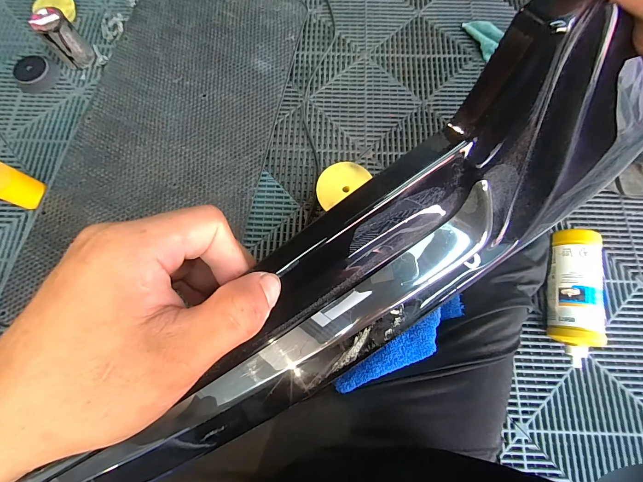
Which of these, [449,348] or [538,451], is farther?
[538,451]

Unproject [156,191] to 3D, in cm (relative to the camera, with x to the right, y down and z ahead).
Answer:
(-36.1, -11.0, 67.5)

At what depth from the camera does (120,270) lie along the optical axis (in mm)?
114

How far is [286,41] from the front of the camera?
763 mm

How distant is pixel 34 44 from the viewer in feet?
2.566

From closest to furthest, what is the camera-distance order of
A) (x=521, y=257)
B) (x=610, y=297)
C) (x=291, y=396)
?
(x=291, y=396), (x=521, y=257), (x=610, y=297)

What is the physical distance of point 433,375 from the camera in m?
0.462

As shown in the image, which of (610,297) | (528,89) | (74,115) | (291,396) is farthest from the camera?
(74,115)

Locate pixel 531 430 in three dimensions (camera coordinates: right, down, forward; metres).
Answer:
(0.378, 0.341, 0.554)

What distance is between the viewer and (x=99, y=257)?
113 millimetres

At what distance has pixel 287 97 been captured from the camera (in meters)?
0.738

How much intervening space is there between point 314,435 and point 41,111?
36.53 inches

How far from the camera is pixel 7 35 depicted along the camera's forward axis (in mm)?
786

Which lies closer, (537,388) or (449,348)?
(449,348)

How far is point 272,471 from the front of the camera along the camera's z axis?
0.418 metres

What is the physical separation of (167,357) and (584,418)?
2.471 feet

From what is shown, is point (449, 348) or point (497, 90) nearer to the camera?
point (497, 90)

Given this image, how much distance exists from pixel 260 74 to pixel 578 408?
0.955 m

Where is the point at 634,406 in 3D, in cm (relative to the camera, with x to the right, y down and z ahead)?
(56.6, 30.0, 55.7)

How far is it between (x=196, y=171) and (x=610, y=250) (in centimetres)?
90.1

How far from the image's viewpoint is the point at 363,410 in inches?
17.66

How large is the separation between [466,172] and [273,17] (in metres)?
0.829

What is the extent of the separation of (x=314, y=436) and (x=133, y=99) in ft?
2.617
